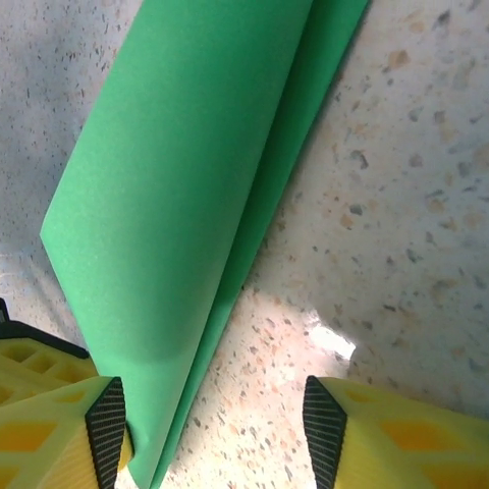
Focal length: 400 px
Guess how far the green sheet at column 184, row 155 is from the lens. I'd estimate 86 millimetres.
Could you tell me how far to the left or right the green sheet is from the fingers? It comes to 7 millimetres left.
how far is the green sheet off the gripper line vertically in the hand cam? Shift 52 millimetres up to line up.
